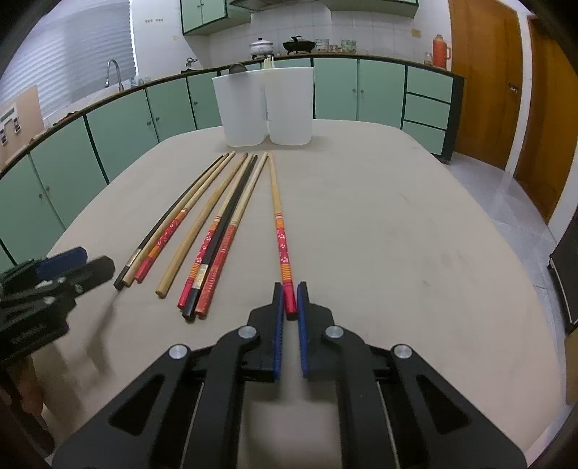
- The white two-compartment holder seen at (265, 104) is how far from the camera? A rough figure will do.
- 11in
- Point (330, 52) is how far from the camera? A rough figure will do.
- 52in
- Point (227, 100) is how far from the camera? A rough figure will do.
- 11in
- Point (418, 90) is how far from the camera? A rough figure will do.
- 46in
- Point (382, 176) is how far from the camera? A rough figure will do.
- 9in
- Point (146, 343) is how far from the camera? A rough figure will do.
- 4in
